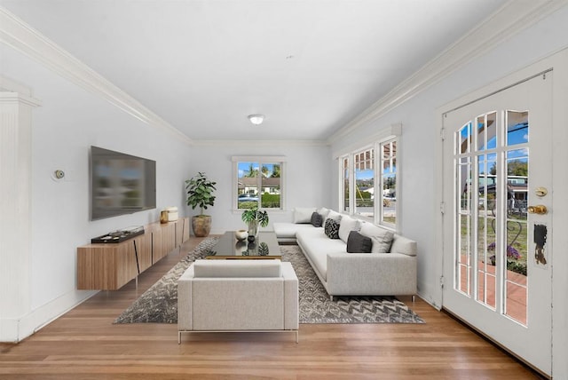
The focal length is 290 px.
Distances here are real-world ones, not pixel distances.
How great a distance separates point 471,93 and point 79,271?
13.9ft

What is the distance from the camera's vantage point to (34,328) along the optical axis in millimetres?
2588

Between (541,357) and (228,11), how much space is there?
3.18 meters

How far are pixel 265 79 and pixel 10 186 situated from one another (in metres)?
2.60

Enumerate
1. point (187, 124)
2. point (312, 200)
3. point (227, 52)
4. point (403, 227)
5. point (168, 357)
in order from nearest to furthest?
point (168, 357) → point (227, 52) → point (403, 227) → point (187, 124) → point (312, 200)

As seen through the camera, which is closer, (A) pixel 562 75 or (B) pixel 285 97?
(A) pixel 562 75

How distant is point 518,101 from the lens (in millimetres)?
2129

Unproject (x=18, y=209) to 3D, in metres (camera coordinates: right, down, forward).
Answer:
(-2.22, 0.17, 2.46)

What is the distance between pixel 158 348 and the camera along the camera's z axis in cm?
234

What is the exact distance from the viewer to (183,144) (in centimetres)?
706

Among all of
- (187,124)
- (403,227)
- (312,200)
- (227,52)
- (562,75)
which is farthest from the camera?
(312,200)

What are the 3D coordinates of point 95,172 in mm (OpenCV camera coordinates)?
(-2174, -199, 3393)

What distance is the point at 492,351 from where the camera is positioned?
2297mm

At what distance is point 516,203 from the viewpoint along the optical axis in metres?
2.16

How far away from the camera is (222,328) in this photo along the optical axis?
2.36m

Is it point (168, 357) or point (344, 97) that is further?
point (344, 97)

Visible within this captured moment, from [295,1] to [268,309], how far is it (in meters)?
2.28

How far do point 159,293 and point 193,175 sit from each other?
458 centimetres

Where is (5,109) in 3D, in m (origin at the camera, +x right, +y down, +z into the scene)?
(-2.26, -0.65, 2.39)

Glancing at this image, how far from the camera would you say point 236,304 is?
2.35m

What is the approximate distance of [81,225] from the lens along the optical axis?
3.23m

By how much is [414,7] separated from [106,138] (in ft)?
12.0

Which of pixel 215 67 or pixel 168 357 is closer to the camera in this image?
pixel 168 357
